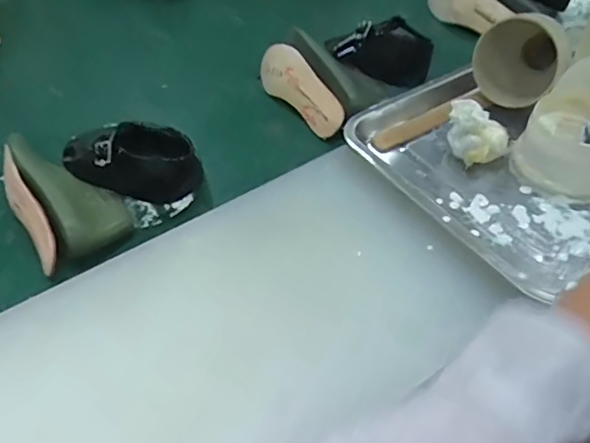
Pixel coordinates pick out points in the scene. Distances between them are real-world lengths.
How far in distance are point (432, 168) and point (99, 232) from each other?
1.085 ft

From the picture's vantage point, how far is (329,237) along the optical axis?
1.549ft

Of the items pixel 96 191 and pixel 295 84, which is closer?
pixel 96 191

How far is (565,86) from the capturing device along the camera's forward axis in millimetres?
495

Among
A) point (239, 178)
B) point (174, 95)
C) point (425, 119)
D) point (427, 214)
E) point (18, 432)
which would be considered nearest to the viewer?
point (18, 432)

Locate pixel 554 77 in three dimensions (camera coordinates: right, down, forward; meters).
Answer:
(0.275, -0.152, 0.572)

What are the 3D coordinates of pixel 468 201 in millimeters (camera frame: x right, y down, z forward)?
(158, -18, 490)

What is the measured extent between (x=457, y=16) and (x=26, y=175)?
0.643 m

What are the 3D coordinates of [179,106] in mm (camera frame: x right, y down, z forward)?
(-155, -155, 726)

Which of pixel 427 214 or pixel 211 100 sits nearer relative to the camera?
pixel 427 214

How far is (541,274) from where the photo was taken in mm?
429

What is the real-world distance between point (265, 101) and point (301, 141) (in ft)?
0.305

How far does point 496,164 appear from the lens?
0.515 metres

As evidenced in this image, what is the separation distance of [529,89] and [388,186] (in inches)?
8.41

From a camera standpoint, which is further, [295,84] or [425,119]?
[295,84]

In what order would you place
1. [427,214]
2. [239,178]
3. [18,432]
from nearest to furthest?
1. [18,432]
2. [427,214]
3. [239,178]

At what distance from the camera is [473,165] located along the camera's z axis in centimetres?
51.4

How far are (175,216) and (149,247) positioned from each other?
0.403ft

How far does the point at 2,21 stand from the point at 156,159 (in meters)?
0.567

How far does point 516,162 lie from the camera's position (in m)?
0.513

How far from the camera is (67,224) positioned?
51.7 cm

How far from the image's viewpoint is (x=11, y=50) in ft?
2.732

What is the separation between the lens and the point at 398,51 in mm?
675
